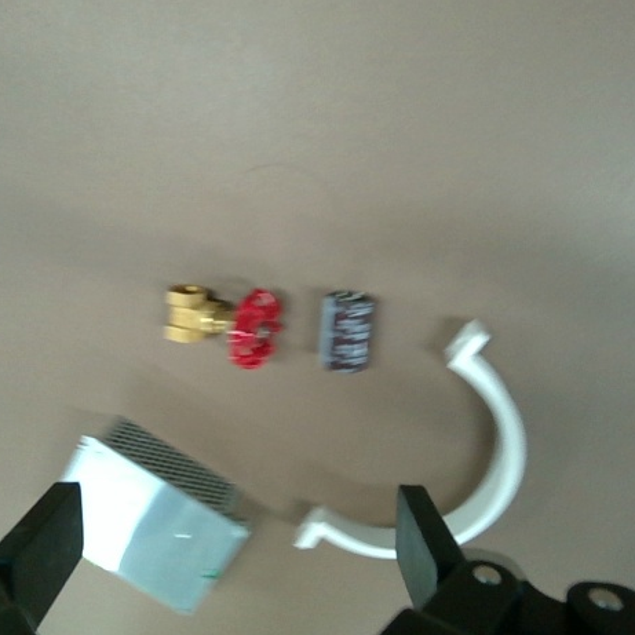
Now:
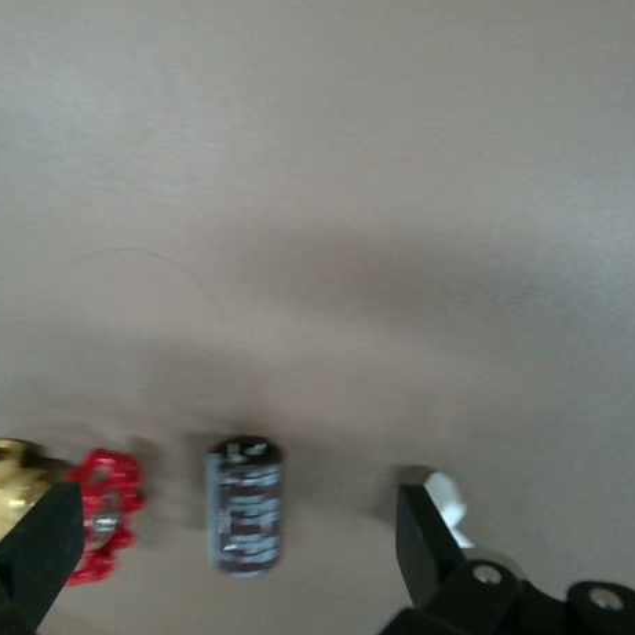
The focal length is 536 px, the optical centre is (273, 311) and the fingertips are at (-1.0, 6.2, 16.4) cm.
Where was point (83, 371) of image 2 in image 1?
[246, 243]
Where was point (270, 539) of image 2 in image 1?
[363, 349]
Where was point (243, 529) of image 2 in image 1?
[344, 341]
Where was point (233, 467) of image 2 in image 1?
[340, 303]
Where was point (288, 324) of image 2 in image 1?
[385, 218]
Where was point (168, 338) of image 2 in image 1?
[304, 224]
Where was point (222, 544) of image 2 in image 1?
[330, 351]
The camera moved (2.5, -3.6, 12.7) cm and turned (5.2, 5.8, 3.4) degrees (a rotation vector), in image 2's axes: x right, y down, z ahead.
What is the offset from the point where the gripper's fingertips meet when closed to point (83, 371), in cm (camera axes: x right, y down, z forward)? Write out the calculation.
Match in image 1: (246, 243)
Lens distortion: small
With the camera's turn undone = (246, 243) rotated by (-5.2, -5.8, -3.4) degrees = (189, 295)
Parallax in x = 189 - 83 = 106 px
Pixels from centre = 189 - 273 = -84 px
Depth = (focal length * move right - pixels from centre * move ahead) / parallax = (536 * 2.5 - (-84) * 12.7) / 106 = (1340 - (-1066.8)) / 106 = 2406.8 / 106 = 22.7 cm
Right of the camera = (x - centre x) * depth / focal length = (83 - 273) * 22.7 / 536 = -8.0 cm
Down from the camera = (y - centre y) * depth / focal length = (371 - 311) * 22.7 / 536 = 2.5 cm
From the fingertips = (right, down, depth) - fingertips = (-8.0, 2.5, 22.7) - (-1.0, 6.2, 16.4) = (-7.0, -3.7, 6.3) cm
Between the fingers? no
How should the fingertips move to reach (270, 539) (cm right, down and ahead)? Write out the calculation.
Match in image 1: (363, 349)
Lens distortion: small
With the camera's turn undone = (363, 349) rotated by (-5.2, -5.8, -3.4) degrees = (312, 394)
Parallax in y = 394 - 539 = -145 px
Pixels from centre = 394 - 311 = 83 px
Depth = (focal length * move down - pixels from centre * move ahead) / parallax = (536 * (-3.6) - 83 * 12.7) / (-145) = (-1929.6 - 1054.1) / (-145) = -2983.7 / (-145) = 20.6 cm
Right of the camera = (x - centre x) * depth / focal length = (270 - 273) * 20.6 / 536 = -0.1 cm
Down from the camera = (y - centre y) * depth / focal length = (539 - 311) * 20.6 / 536 = 8.8 cm
From the fingertips = (right, down, depth) - fingertips = (-0.1, 8.8, 20.6) - (-1.0, 6.2, 16.4) = (0.9, 2.6, 4.2) cm
Between the fingers? no
